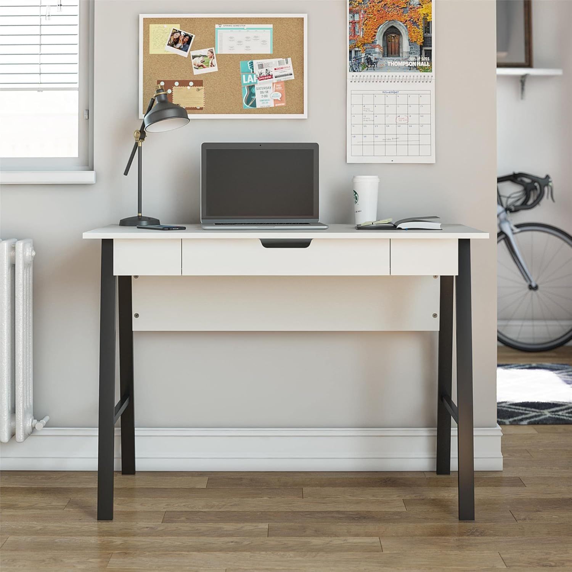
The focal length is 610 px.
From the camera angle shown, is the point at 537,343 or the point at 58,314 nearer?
the point at 58,314

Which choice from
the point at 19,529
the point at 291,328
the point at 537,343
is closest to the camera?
the point at 19,529

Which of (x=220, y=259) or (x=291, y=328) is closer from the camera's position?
(x=220, y=259)

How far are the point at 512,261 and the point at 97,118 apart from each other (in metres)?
2.79

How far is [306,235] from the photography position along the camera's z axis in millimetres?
1717

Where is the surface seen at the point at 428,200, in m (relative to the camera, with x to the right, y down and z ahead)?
(0.49, -0.30, 2.13)

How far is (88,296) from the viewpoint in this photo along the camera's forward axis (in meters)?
2.15

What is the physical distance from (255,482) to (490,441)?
2.72 ft

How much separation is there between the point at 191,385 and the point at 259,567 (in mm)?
767

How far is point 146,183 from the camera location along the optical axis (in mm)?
2121

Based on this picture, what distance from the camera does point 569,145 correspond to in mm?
3869

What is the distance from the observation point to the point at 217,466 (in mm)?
2131

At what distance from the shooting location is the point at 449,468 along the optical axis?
6.88 feet

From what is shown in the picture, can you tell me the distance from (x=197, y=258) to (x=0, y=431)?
2.99 feet

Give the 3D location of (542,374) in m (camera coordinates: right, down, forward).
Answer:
(1.38, 0.48, 3.31)

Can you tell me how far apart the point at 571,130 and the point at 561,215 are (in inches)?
20.9

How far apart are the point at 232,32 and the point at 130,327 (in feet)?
3.44

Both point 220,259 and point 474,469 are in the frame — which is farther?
point 474,469

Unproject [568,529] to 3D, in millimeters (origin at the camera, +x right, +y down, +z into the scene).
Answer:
(782, 675, 1702)

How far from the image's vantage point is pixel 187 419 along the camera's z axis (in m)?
2.16

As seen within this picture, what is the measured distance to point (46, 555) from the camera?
158cm

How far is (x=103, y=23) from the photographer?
2068 mm

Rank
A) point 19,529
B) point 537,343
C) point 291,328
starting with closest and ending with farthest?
point 19,529 → point 291,328 → point 537,343
